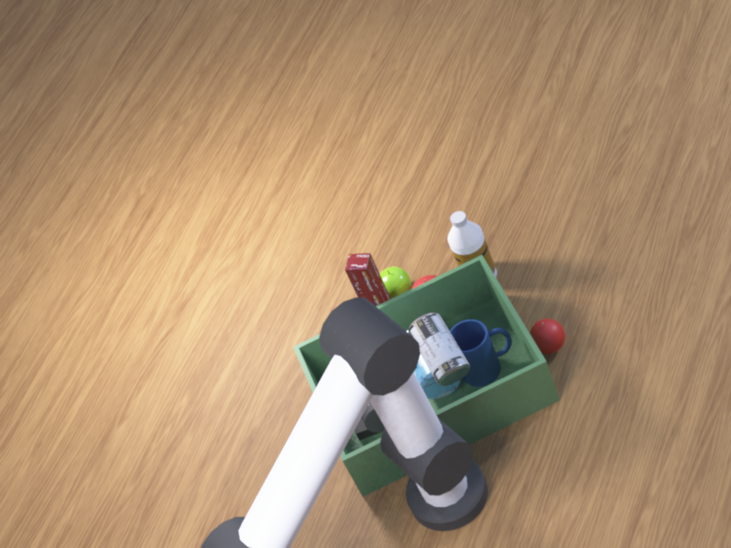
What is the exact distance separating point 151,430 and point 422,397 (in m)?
0.762

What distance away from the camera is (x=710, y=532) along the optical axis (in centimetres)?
245.8

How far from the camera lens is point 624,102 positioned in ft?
10.395

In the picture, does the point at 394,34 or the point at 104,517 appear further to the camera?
the point at 394,34

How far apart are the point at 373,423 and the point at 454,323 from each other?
29.8 cm

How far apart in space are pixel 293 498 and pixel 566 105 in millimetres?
1292

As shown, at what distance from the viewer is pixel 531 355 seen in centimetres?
273.5

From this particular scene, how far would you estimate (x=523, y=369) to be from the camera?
2.637 meters

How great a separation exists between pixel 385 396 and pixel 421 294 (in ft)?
1.699

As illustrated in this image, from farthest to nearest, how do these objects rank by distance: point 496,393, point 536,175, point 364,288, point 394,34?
point 394,34
point 536,175
point 364,288
point 496,393

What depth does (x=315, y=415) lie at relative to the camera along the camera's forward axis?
2288mm

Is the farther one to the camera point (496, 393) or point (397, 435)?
point (496, 393)

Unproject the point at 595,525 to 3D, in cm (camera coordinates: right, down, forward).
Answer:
(39.0, 42.6, 253.0)

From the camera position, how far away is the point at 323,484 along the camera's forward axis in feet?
7.571

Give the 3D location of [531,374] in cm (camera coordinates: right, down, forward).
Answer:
(29.5, 17.7, 264.3)

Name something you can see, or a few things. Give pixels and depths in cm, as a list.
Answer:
- can (439, 349): 267.0 cm
- bottle (468, 241): 285.9 cm

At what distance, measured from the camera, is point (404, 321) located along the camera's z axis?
288.0 cm

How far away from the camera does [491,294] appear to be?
9.549 ft
